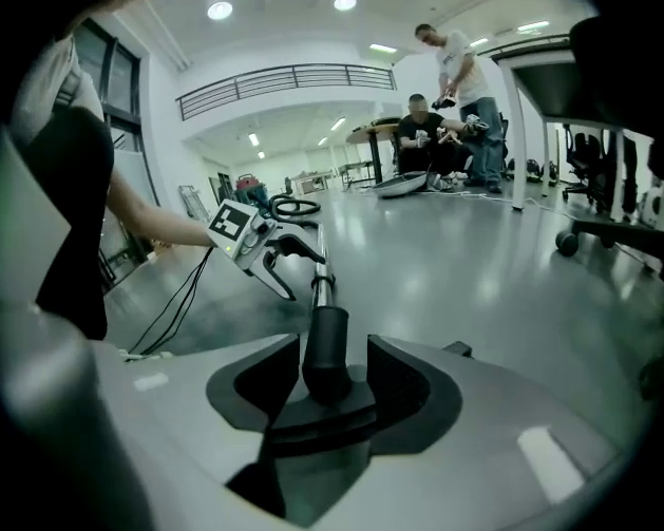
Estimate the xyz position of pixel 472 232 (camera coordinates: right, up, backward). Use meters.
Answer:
(0.443, 0.100, -0.399)

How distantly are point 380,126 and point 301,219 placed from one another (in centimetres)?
149.1

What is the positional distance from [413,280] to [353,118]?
634.4 cm

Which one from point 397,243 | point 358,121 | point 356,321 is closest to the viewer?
point 356,321

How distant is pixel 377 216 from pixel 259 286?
0.61 m

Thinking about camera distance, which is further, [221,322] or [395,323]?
[221,322]

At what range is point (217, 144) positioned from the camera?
148.63 inches

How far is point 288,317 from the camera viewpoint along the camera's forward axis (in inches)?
11.83

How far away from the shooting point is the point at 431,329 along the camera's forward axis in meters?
0.19

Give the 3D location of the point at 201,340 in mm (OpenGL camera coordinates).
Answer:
(-285, -166, -275)

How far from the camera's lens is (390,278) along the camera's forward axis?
33.1 centimetres

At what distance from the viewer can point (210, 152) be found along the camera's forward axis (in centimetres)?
406.9

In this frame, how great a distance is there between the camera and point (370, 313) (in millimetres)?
262

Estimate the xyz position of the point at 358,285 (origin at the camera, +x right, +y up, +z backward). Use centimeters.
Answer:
(5.6, -4.3, -33.6)

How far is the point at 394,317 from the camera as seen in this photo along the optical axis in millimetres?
237

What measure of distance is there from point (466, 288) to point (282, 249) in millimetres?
364

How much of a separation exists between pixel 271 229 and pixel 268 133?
6247 millimetres

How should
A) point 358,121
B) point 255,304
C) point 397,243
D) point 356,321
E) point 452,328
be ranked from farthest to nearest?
point 358,121 → point 397,243 → point 255,304 → point 356,321 → point 452,328

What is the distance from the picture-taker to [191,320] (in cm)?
33.9

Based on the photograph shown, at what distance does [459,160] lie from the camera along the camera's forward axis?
1622 mm

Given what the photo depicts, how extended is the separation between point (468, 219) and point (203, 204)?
16.605 feet

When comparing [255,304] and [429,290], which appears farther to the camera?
[255,304]

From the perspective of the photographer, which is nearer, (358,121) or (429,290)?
(429,290)
